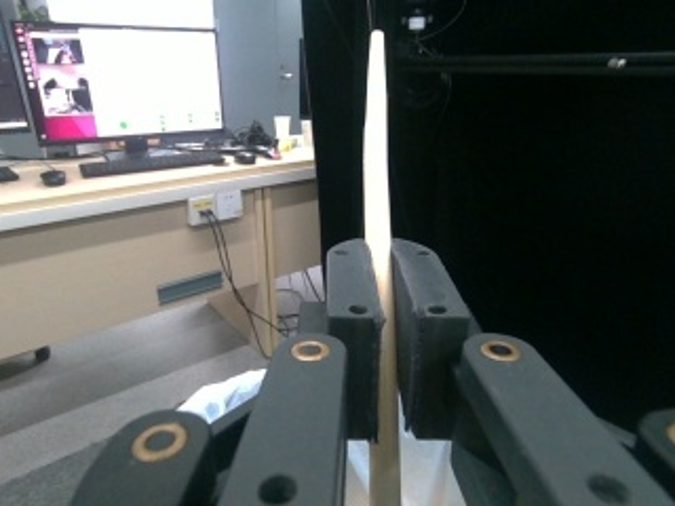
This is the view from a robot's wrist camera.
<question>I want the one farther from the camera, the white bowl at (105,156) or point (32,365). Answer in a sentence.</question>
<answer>This photo doesn't show any white bowl.</answer>
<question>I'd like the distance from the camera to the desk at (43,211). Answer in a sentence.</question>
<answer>That's 1.114 meters.</answer>
